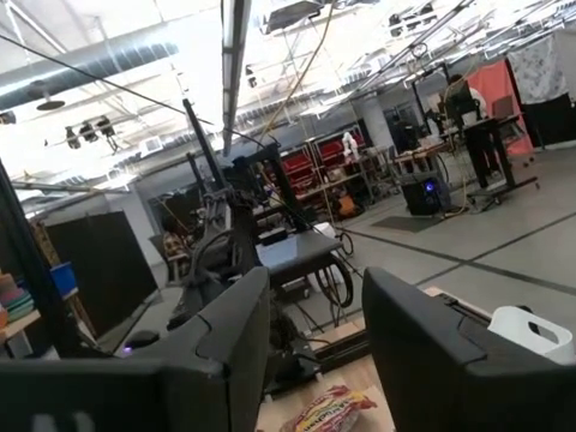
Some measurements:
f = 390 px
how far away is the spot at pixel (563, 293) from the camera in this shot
Depth: 2.3 m.

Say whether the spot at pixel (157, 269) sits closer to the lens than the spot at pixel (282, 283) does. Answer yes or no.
No

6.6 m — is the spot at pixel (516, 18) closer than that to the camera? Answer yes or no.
Yes

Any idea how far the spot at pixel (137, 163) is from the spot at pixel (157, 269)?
That's roughly 1.5 m.

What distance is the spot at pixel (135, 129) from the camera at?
Roughly 5.1 m.

